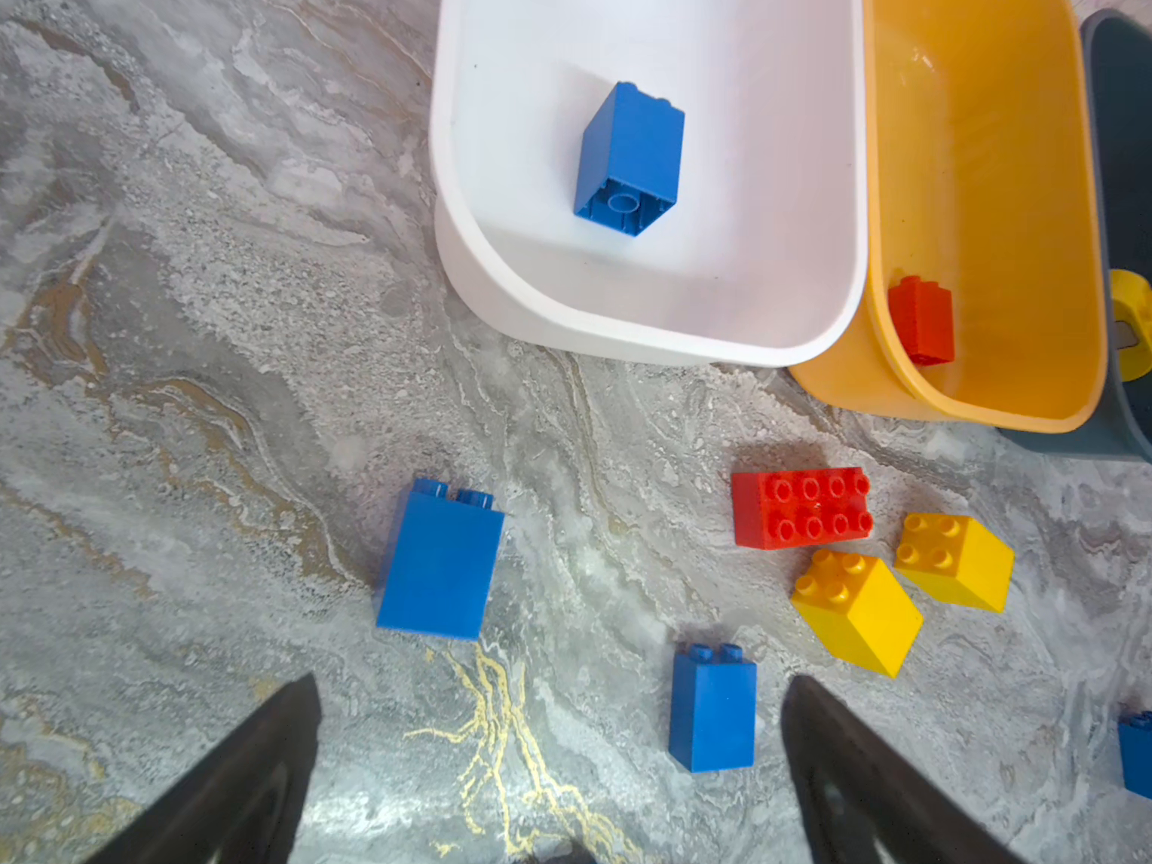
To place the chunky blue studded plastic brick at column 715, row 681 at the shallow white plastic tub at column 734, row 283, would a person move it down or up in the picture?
Up.
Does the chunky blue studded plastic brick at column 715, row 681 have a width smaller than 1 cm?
No.
